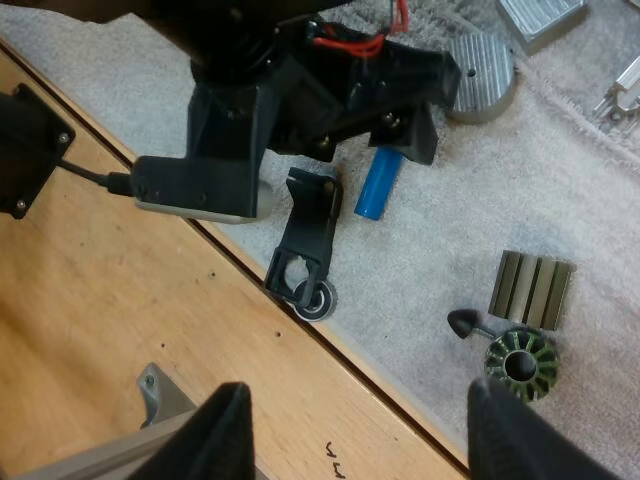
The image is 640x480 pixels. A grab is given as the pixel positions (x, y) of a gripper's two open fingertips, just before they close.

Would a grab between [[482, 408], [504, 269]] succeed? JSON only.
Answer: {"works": false, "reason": "finger_hits_object"}

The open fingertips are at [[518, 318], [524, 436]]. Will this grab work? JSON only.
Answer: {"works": false, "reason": "finger_hits_object"}

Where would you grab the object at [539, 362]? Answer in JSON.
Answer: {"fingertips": [[471, 313], [577, 331]]}

